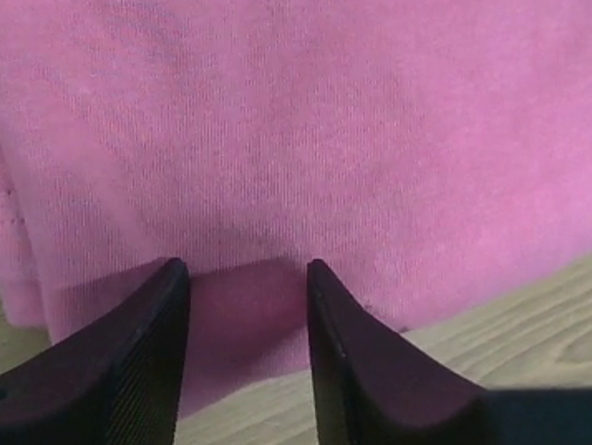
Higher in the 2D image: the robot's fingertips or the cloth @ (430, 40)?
The cloth @ (430, 40)
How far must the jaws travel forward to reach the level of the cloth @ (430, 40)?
6 cm
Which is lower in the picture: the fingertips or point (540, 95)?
The fingertips
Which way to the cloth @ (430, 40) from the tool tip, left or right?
Right
